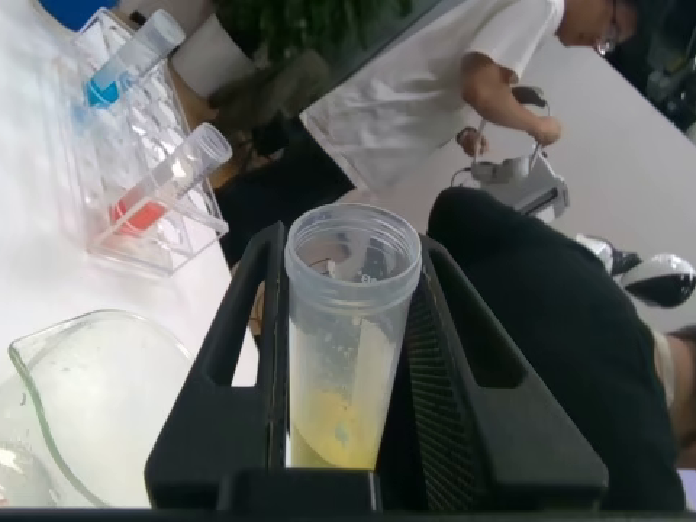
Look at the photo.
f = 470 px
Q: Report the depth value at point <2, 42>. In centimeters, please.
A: 37.7 centimeters
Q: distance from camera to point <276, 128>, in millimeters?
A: 2722 millimeters
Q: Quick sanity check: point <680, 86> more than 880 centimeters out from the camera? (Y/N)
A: N
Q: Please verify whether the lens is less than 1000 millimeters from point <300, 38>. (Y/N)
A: N
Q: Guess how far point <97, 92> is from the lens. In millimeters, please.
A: 406 millimeters
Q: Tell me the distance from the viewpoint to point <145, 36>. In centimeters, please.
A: 39.0 centimeters
